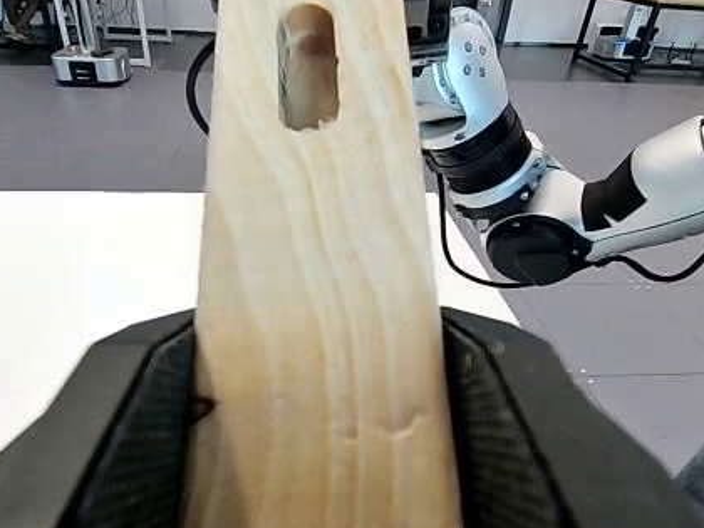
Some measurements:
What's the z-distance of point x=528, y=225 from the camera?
Roughly 0.385 m.

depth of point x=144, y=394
Roughly 0.063 m.

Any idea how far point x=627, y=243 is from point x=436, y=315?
Roughly 0.347 m.

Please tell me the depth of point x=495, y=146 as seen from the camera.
Roughly 0.356 m.

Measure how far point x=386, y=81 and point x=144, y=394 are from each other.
Roughly 0.070 m.

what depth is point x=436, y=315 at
Roughly 0.082 m.

